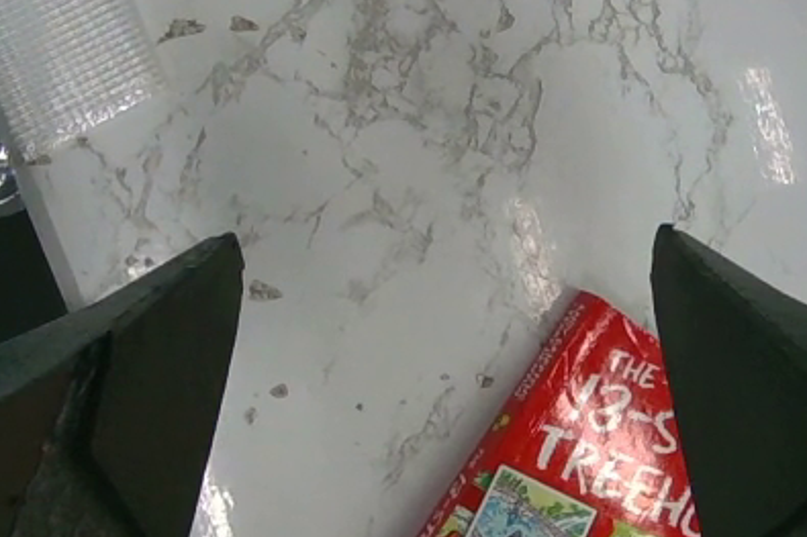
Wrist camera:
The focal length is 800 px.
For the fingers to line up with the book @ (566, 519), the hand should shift 4.0 centimetres right.
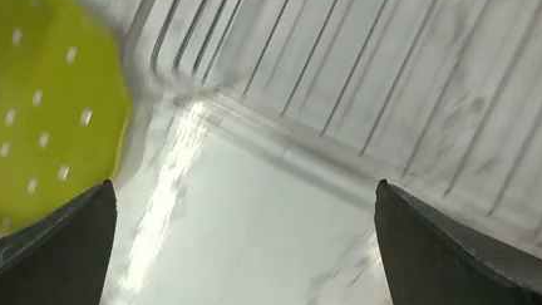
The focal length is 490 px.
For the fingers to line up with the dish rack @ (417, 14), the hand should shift 12.0 centimetres right.
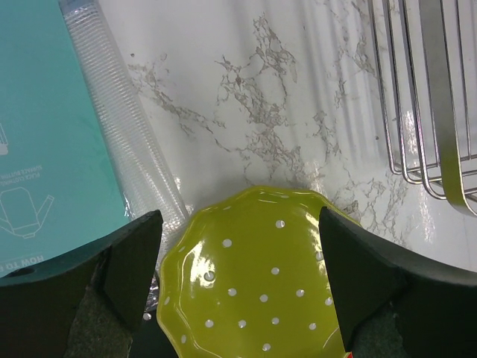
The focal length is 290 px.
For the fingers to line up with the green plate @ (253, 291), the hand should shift 1.1 centimetres right.
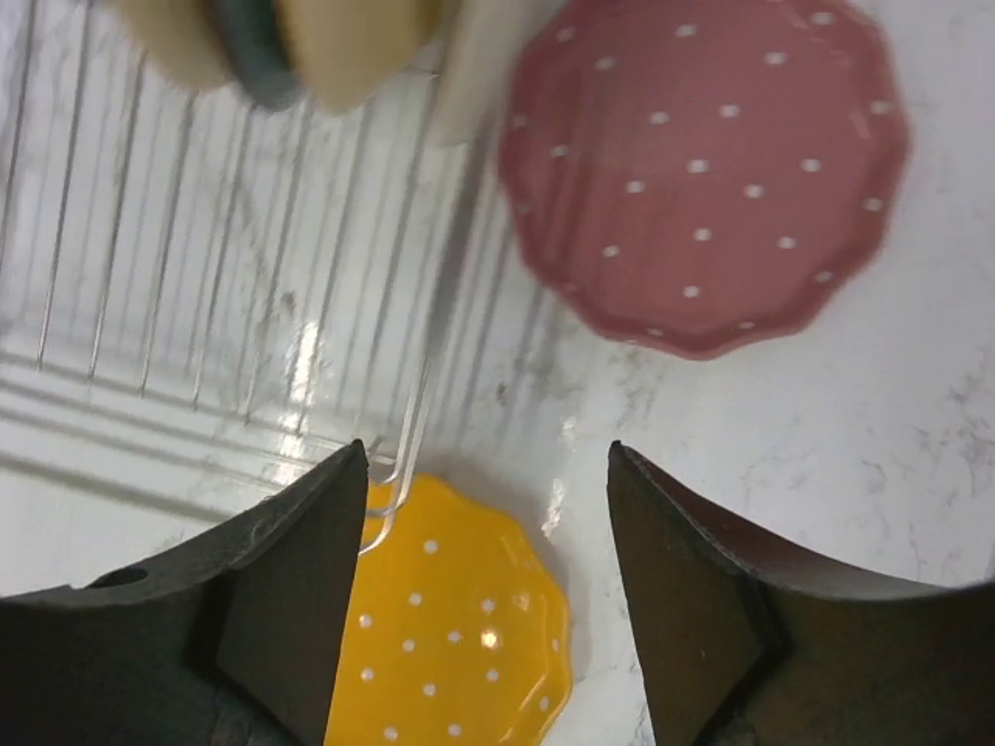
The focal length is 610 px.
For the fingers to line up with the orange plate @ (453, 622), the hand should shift 2.1 centimetres left.
